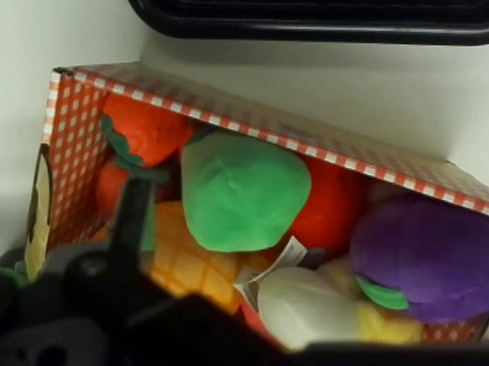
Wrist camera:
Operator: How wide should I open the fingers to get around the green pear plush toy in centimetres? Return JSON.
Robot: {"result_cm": 6.6}
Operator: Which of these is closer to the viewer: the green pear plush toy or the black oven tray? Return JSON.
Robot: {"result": "green pear plush toy"}
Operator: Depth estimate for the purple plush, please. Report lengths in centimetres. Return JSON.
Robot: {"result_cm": 32.8}
